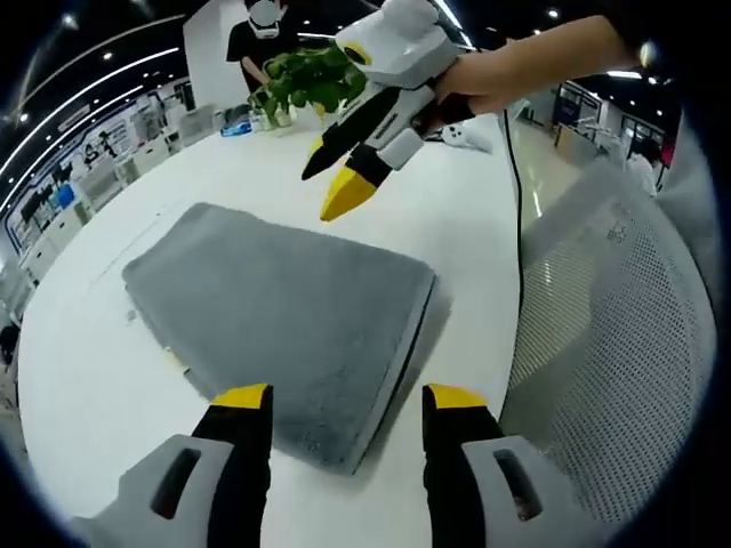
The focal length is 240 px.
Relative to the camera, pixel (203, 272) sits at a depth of 0.240 m.
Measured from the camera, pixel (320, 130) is 0.604 m away.
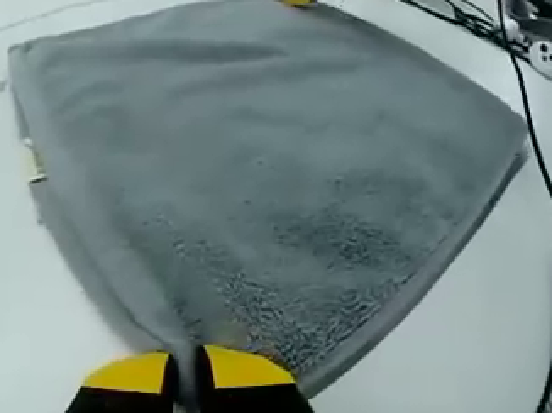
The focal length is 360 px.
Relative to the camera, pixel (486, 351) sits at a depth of 0.143 m.
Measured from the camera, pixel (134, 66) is 0.236 m away.
